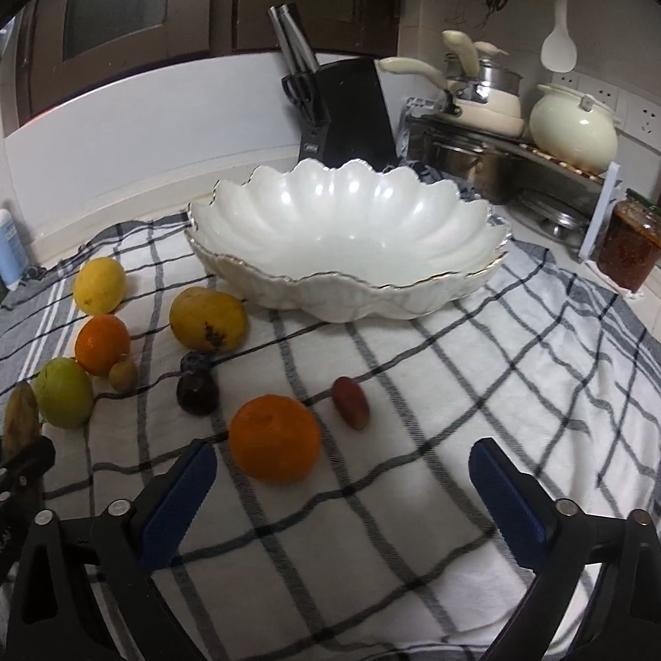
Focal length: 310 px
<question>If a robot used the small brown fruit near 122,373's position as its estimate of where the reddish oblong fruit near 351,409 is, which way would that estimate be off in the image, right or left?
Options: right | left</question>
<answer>left</answer>
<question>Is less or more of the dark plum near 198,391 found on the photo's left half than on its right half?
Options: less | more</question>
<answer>more</answer>
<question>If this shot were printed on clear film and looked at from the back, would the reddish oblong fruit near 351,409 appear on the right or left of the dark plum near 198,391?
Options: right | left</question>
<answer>left</answer>
